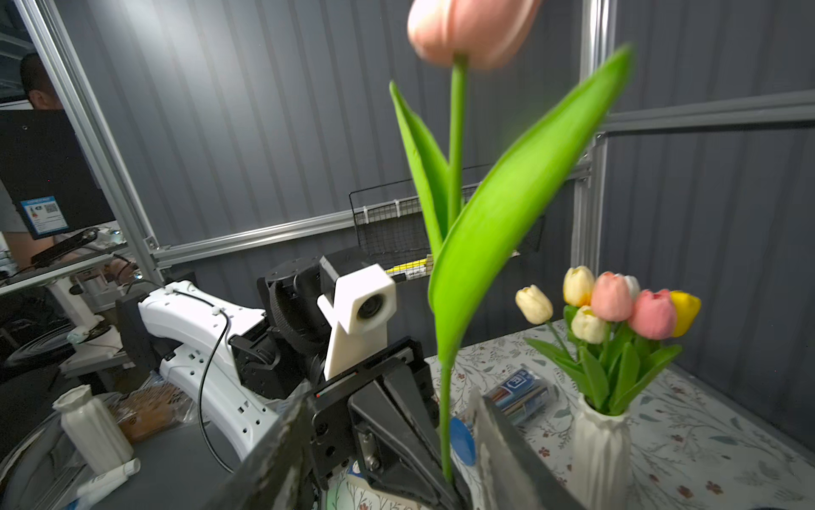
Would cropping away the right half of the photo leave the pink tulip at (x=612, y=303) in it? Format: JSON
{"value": "no"}

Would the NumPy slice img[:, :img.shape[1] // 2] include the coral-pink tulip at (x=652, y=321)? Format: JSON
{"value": "no"}

